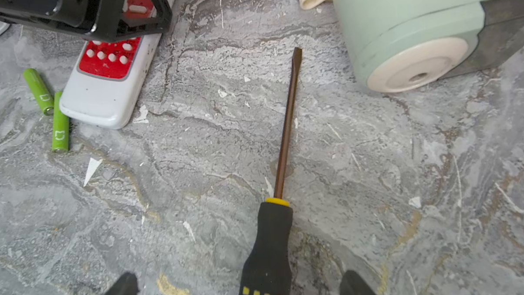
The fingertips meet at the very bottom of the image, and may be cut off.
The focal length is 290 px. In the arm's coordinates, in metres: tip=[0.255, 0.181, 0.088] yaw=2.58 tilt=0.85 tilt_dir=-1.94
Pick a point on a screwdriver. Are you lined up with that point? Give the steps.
Screwdriver: pixel (272, 241)
Where the gripper would land, going straight down: (258, 271)
Offset right in the picture ≈ 0.007 m
Offset up in the picture ≈ 0.013 m
Picture right, in the arm's axes = (cos(yaw), sin(yaw)) = (cos(2.58), sin(2.58)) = (-0.846, 0.533)
Picture up, in the arm's axes = (-sin(yaw), cos(yaw)) = (-0.533, -0.846)
Move = offset right · picture right + offset up · picture up = 0.007 · (-0.846, 0.533) + 0.013 · (-0.533, -0.846) = (-0.013, -0.007) m
Goal = tip + move = (0.255, 0.181) + (-0.013, -0.007) = (0.242, 0.174) m
Distance to move = √((-0.013)² + (-0.007)²) = 0.015 m
Lined up (within 0.02 m)? 0.015 < 0.02, so yes
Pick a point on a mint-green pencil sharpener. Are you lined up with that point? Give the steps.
Mint-green pencil sharpener: pixel (441, 1)
Where the gripper would land, going straight down: (258, 271)
Offset right in the picture ≈ 0.093 m
Offset up in the picture ≈ 0.108 m
Picture right, in the arm's axes = (cos(yaw), sin(yaw)) = (cos(2.58), sin(2.58)) = (-0.846, 0.533)
Picture up, in the arm's axes = (-sin(yaw), cos(yaw)) = (-0.533, -0.846)
Move = offset right · picture right + offset up · picture up = 0.093 · (-0.846, 0.533) + 0.108 · (-0.533, -0.846) = (-0.136, -0.042) m
Goal = tip + move = (0.255, 0.181) + (-0.136, -0.042) = (0.119, 0.139) m
Distance to move = √((-0.136)² + (-0.042)²) = 0.142 m
Lined up (within 0.02 m)? 0.142 ≥ 0.02, so no
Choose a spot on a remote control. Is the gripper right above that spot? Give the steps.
Remote control: pixel (110, 82)
Where the gripper would land, going straight down: (258, 271)
Offset right in the picture ≈ -0.100 m
Offset up in the picture ≈ 0.111 m
Picture right, in the arm's axes = (cos(yaw), sin(yaw)) = (cos(2.58), sin(2.58)) = (-0.846, 0.533)
Picture up, in the arm's axes = (-sin(yaw), cos(yaw)) = (-0.533, -0.846)
Move = offset right · picture right + offset up · picture up = -0.100 · (-0.846, 0.533) + 0.111 · (-0.533, -0.846) = (0.025, -0.147) m
Goal = tip + move = (0.255, 0.181) + (0.025, -0.147) = (0.280, 0.034) m
Distance to move = √(0.025² + (-0.147)²) = 0.149 m
Lined up (within 0.02 m)? 0.149 ≥ 0.02, so no
